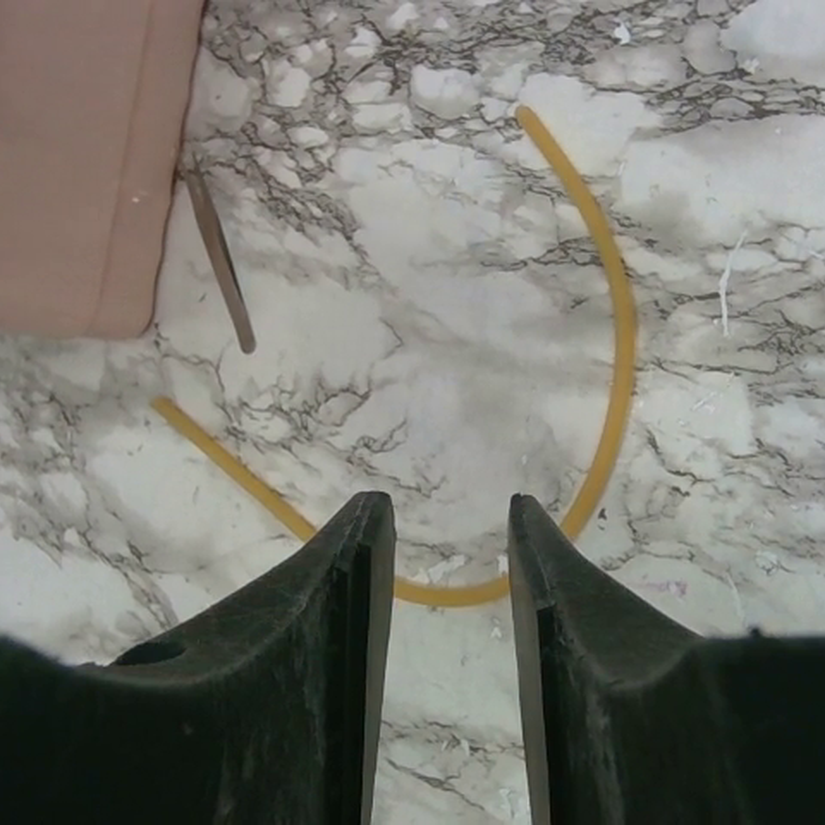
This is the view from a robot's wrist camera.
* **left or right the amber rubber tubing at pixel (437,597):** Left.
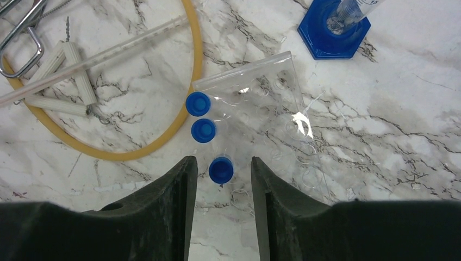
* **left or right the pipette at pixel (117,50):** Left.
